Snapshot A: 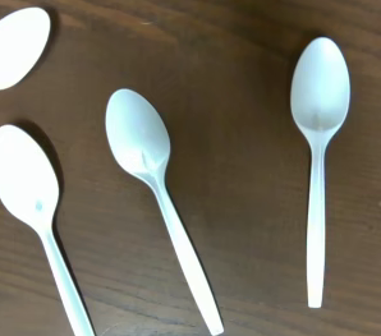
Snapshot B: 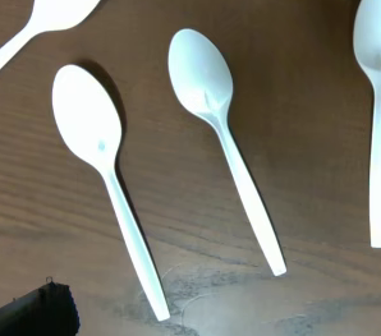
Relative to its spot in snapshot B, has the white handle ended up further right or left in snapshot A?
Left

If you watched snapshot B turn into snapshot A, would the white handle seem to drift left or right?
Left

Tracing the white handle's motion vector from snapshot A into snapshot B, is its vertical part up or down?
Up

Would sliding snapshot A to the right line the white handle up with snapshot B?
Yes

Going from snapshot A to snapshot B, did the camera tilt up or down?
Down

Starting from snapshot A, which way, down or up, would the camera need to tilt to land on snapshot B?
Down

